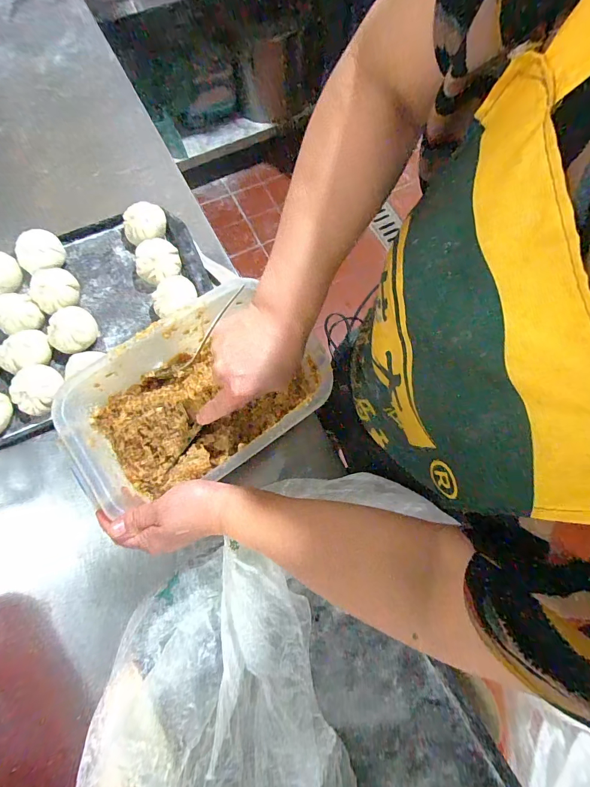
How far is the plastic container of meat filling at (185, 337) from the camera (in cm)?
43.4
